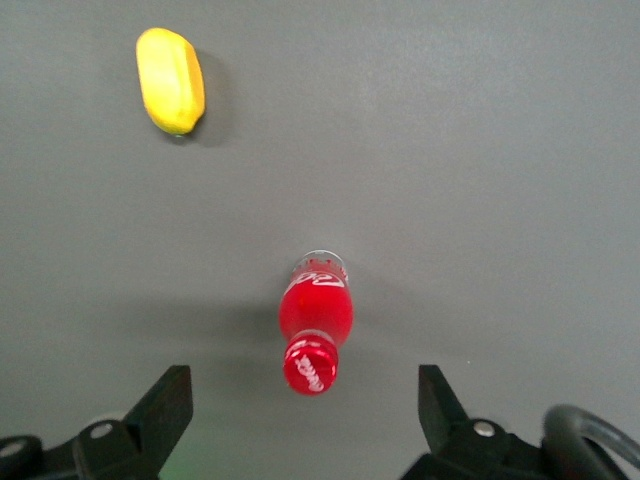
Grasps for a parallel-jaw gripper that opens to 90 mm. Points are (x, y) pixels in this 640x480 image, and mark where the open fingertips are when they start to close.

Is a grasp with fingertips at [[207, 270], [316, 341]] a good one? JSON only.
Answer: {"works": false, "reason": "finger_hits_object"}

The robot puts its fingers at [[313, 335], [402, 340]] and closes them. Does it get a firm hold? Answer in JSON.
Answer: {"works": false, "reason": "finger_hits_object"}

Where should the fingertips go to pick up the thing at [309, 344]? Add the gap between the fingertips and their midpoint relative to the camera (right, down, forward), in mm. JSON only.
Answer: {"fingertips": [[268, 340], [357, 346]], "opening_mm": 49, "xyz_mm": [-7, 58, 214]}

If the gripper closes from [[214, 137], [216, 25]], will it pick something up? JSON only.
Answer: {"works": false, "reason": "slips"}

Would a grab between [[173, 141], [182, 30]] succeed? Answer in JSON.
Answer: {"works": true}

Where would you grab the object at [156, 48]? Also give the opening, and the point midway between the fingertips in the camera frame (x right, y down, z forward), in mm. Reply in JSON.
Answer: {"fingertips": [[134, 96], [221, 73]], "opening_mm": 77, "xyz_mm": [-124, -131, 323]}

